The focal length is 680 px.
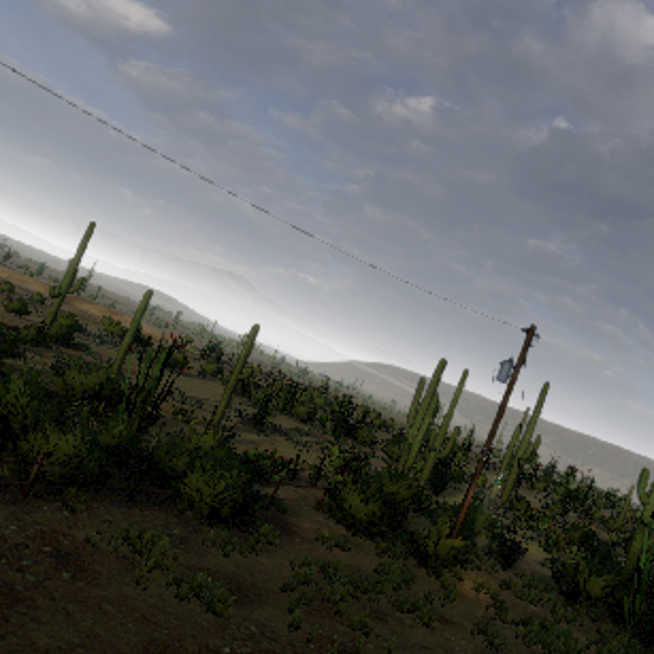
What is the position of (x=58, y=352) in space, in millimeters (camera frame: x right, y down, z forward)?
(-16511, 2022, 47870)

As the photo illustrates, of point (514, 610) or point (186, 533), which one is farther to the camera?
point (514, 610)

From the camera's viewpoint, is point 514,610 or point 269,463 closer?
point 514,610

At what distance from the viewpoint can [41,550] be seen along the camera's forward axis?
39.1 feet

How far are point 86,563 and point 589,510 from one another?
193 ft

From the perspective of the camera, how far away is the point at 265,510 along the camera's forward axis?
1999cm

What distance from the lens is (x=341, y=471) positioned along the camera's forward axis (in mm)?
34434

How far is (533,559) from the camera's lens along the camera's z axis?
30.5 m

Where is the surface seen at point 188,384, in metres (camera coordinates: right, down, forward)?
(-10.53, 5.11, 58.35)

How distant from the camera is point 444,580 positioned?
18581 millimetres

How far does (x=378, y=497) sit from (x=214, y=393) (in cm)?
3967

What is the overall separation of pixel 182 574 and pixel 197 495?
4.33 metres

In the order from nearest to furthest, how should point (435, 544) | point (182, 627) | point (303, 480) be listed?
point (182, 627) < point (435, 544) < point (303, 480)

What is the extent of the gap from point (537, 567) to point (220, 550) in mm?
18180

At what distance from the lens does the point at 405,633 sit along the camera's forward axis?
14128mm

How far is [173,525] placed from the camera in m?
15.7

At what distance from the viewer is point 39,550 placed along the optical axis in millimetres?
11897

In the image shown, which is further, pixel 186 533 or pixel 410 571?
pixel 410 571

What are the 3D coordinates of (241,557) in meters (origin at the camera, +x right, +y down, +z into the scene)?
(-1.68, 5.07, 15.16)

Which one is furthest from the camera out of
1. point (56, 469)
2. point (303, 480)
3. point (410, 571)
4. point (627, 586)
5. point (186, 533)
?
point (303, 480)

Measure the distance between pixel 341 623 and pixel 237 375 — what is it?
78.0 ft

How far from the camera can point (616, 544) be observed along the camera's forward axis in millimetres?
43500

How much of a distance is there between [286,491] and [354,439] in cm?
3433
